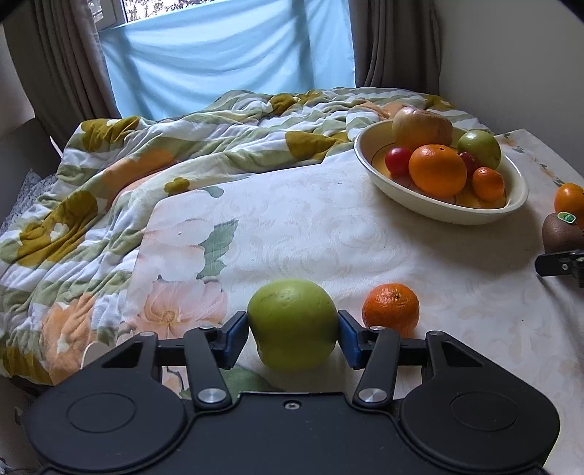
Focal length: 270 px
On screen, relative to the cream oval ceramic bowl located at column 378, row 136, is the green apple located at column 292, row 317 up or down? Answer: down
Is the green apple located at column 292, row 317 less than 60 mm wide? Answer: yep
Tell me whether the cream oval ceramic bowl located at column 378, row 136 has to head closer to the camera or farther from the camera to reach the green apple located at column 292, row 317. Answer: closer
